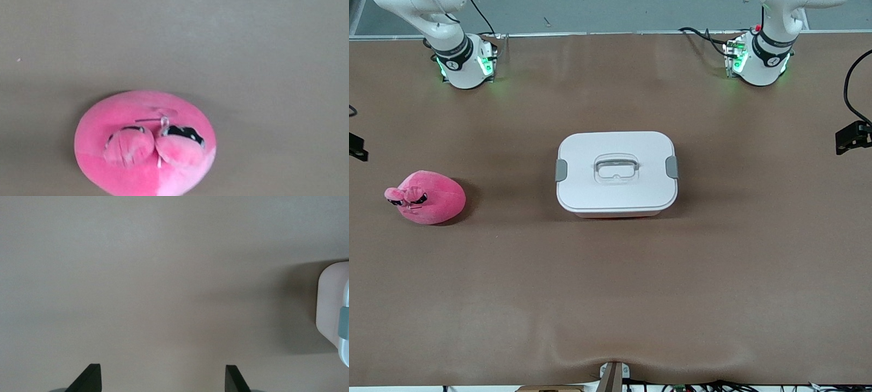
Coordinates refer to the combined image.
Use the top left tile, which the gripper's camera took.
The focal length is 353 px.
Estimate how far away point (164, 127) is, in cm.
39.4
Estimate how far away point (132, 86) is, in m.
0.531
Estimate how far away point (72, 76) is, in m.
0.529
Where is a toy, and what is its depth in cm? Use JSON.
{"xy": [144, 150], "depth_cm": 36.5}
